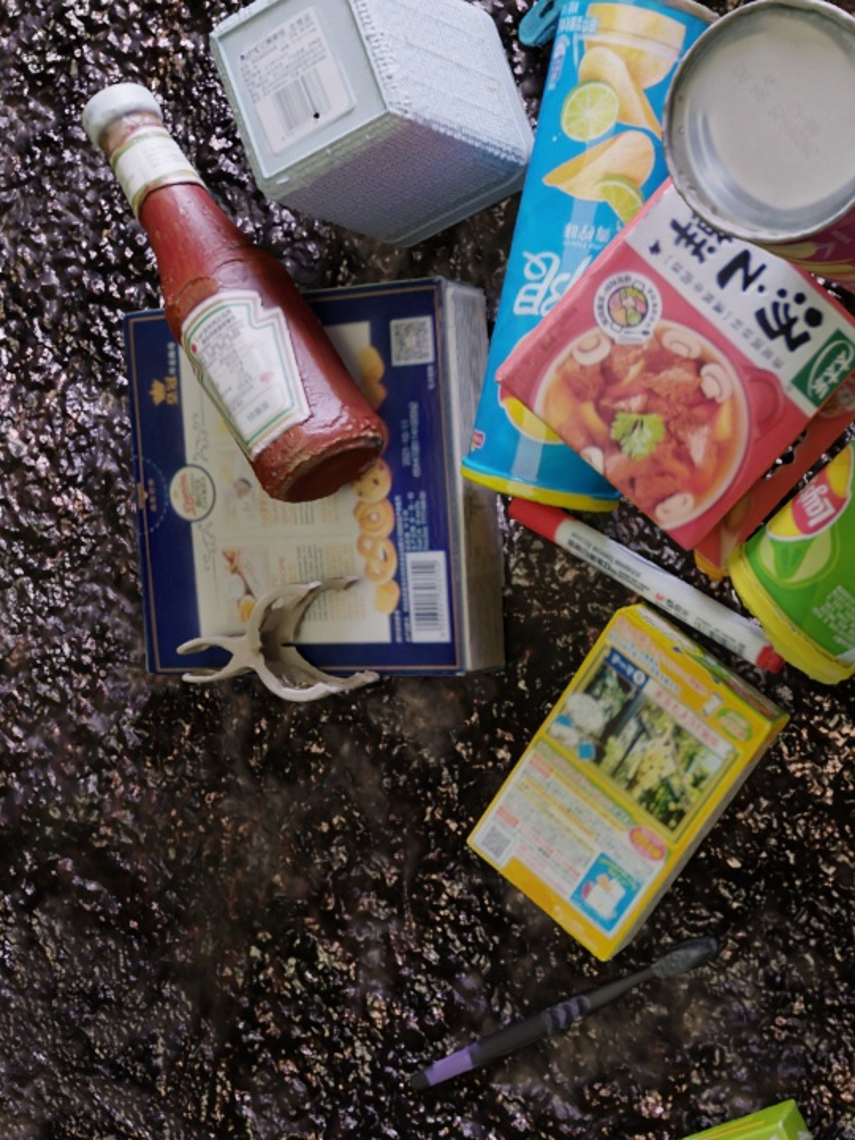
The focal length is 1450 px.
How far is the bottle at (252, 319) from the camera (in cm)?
64.5
